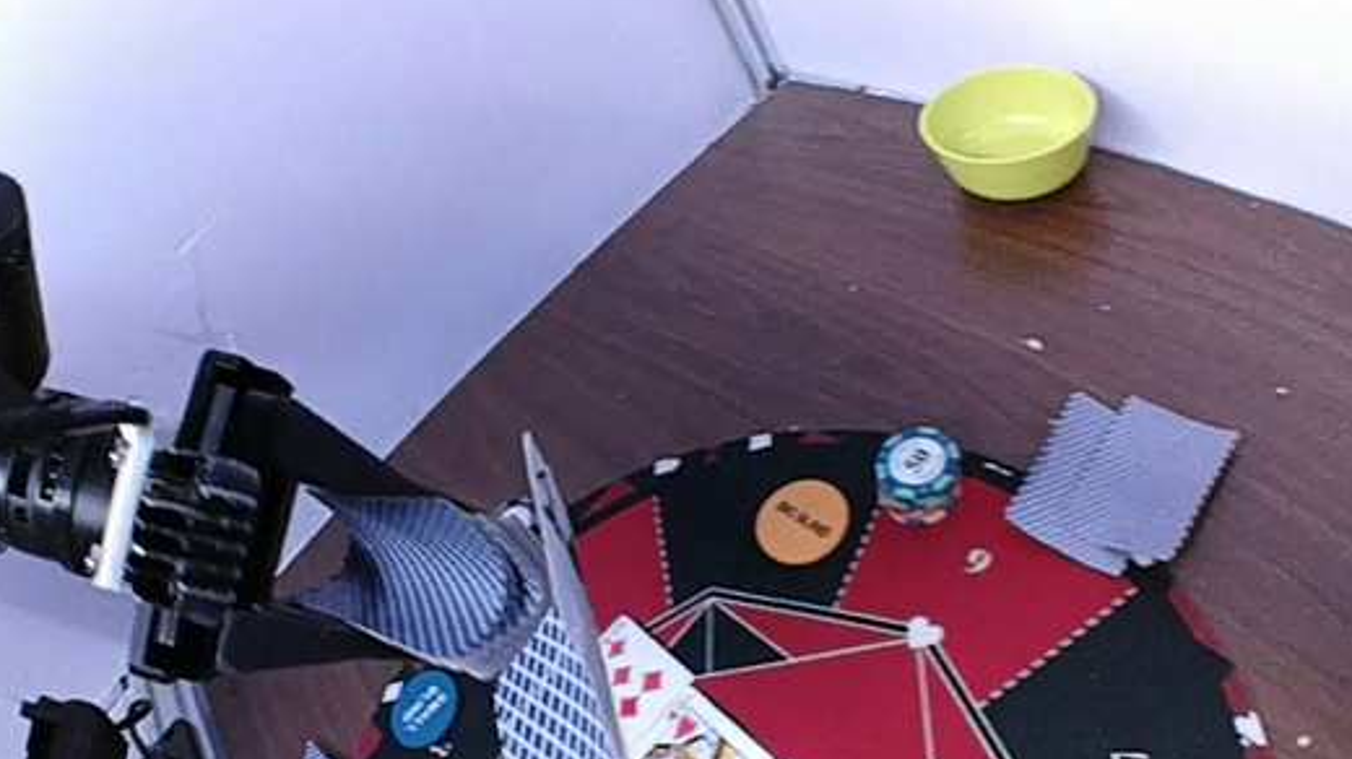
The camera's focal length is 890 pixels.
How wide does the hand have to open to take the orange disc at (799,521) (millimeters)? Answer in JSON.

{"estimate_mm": 48}

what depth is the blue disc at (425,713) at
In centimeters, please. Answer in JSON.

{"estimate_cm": 48.6}

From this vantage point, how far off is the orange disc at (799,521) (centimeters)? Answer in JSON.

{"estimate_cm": 44.6}

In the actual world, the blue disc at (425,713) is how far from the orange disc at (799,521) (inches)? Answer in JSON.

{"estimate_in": 9.3}

